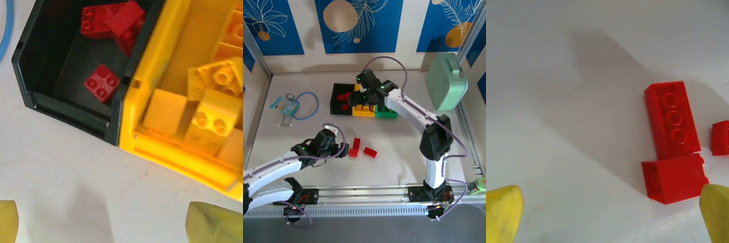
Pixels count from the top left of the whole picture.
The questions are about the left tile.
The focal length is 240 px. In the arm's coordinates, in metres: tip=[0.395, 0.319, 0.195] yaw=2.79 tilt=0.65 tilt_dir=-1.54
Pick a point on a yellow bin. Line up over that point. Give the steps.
Yellow bin: at (162, 57)
Where the gripper would land: (147, 177)
Error right in the image ≈ 0.021 m
Error up in the image ≈ 0.108 m
Image right, in the arm's axes = (cos(yaw), sin(yaw)) = (cos(2.79), sin(2.79)) = (-0.939, 0.344)
Image up, in the arm's axes = (-sin(yaw), cos(yaw)) = (-0.344, -0.939)
Move = error right × image right + error up × image up = 0.021 × (-0.939, 0.344) + 0.108 × (-0.344, -0.939) = (-0.057, -0.094) m
Target = tip + move = (0.395, 0.319) + (-0.057, -0.094) = (0.338, 0.225) m
Length of the move = √((-0.057)² + (-0.094)²) = 0.110 m
Already lined up (within 0.02 m)? 0.110 ≥ 0.02, so no
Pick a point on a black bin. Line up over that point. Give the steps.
Black bin: at (35, 70)
Where the gripper would land: (147, 177)
Error right in the image ≈ -0.111 m
Error up in the image ≈ 0.113 m
Image right, in the arm's axes = (cos(yaw), sin(yaw)) = (cos(2.79), sin(2.79)) = (-0.939, 0.344)
Image up, in the arm's axes = (-sin(yaw), cos(yaw)) = (-0.344, -0.939)
Move = error right × image right + error up × image up = -0.111 × (-0.939, 0.344) + 0.113 × (-0.344, -0.939) = (0.065, -0.144) m
Target = tip + move = (0.395, 0.319) + (0.065, -0.144) = (0.460, 0.175) m
Length of the move = √(0.065² + (-0.144)²) = 0.158 m
Already lined up (within 0.02 m)? 0.158 ≥ 0.02, so no
